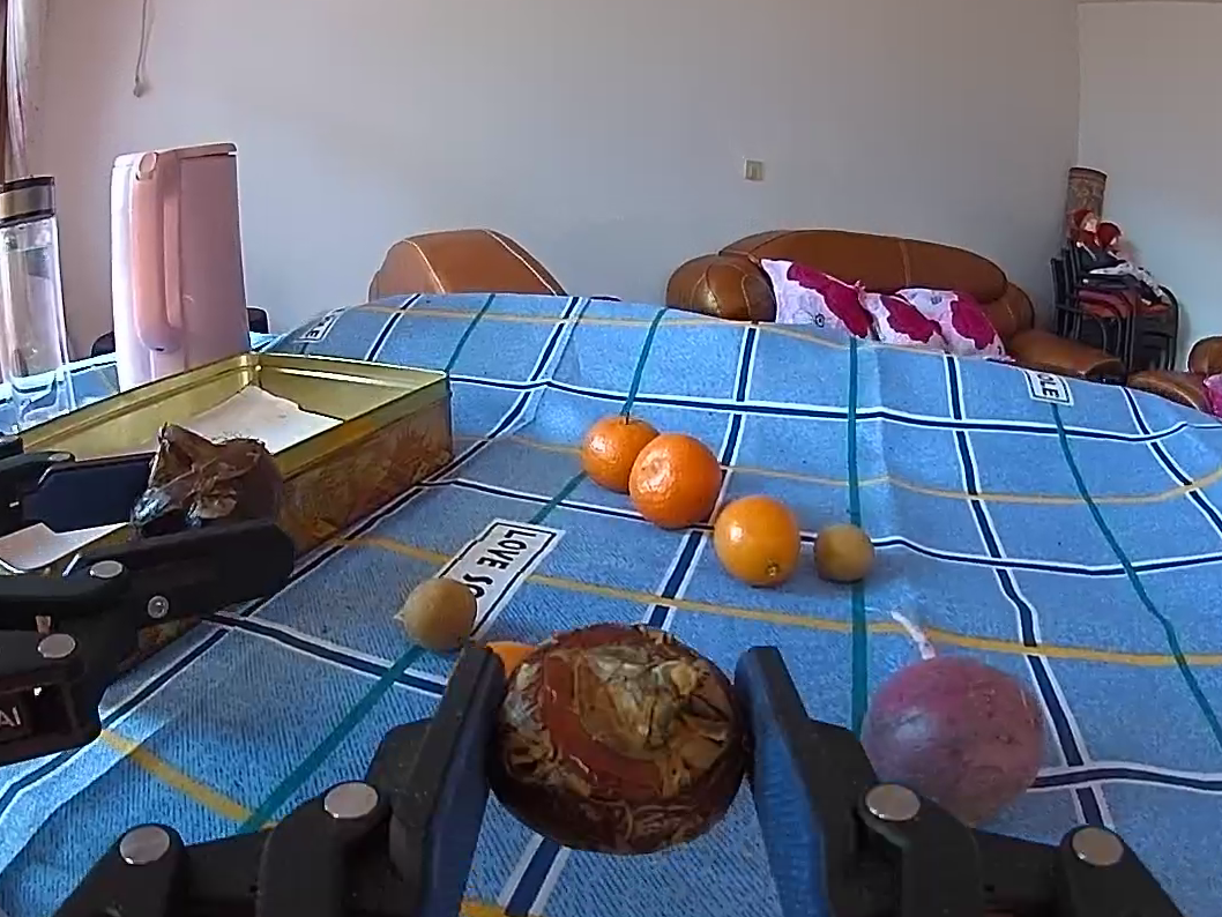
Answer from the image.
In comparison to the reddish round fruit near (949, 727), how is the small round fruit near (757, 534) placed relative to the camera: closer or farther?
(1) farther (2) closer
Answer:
1
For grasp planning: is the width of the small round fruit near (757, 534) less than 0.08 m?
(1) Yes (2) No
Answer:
1
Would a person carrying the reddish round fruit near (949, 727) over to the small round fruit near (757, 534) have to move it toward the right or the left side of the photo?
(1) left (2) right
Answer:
1
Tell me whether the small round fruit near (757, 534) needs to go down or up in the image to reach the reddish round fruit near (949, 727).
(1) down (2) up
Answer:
1
